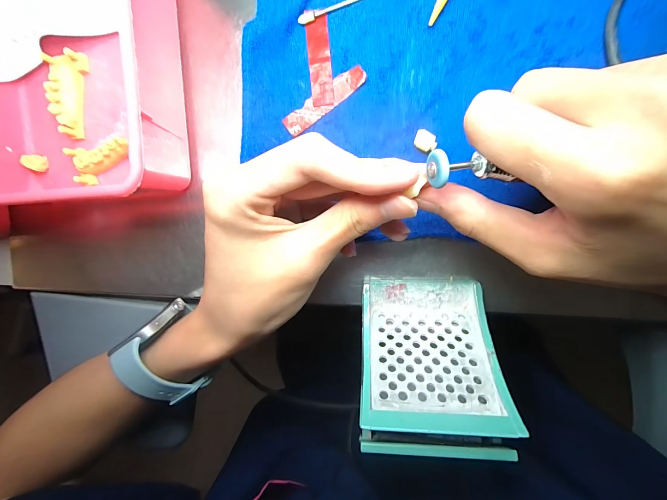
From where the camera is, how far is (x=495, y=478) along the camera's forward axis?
220mm

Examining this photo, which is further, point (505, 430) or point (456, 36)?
point (456, 36)

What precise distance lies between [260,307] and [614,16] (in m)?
0.253

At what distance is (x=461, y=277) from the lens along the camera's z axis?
20.3 centimetres

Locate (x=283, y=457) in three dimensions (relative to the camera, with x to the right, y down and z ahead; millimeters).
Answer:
(-47, 197, 287)

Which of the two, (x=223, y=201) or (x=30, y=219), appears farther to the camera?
(x=30, y=219)

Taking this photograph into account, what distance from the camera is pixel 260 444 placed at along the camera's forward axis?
1.032 ft

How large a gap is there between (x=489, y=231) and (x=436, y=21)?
0.141 m

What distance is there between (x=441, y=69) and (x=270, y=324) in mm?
183

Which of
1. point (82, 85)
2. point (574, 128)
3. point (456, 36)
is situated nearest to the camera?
point (574, 128)

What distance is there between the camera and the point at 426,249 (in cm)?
20.2

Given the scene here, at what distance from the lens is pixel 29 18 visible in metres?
0.209

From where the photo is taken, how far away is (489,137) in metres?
0.109

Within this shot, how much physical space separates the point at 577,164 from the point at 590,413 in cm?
25.7

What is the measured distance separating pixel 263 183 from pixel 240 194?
11 millimetres

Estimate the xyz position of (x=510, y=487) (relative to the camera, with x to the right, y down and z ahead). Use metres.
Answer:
(0.125, 0.167, 0.212)

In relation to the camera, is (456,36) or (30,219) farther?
(30,219)

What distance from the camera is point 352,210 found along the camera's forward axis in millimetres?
141

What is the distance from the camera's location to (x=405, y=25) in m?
0.189

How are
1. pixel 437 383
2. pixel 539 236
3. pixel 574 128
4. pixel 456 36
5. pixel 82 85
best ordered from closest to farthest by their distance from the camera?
pixel 574 128
pixel 539 236
pixel 437 383
pixel 456 36
pixel 82 85

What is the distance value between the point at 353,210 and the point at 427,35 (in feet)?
0.431

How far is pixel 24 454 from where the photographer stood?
21.7cm

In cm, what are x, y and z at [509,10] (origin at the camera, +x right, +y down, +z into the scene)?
(10.5, -14.2, 18.2)
